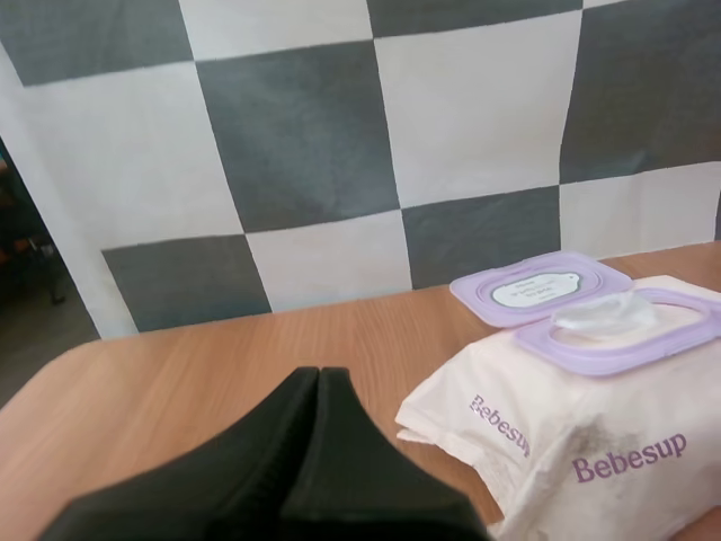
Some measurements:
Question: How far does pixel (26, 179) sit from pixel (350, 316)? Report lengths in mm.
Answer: My estimate is 332 millimetres.

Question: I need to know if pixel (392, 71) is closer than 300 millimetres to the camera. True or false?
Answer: False.

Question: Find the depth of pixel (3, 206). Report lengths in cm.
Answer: The camera is 222.9 centimetres from pixel (3, 206).

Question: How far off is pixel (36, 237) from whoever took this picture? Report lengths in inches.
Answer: Depth: 96.0 inches.

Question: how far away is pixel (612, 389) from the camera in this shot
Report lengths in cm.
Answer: About 19.8 centimetres from the camera.

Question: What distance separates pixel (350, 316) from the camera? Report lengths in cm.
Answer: Approximately 42.9 centimetres.

